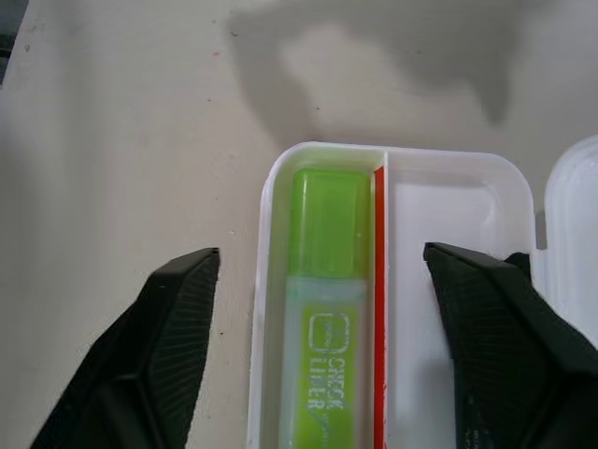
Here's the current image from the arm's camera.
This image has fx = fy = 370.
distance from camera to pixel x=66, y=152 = 13.3 centimetres
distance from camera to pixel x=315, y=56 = 15.0 centimetres
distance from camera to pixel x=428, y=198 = 14.4 centimetres
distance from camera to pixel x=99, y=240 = 13.0 centimetres
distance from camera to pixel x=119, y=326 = 6.5 centimetres
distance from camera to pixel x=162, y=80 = 14.2 centimetres
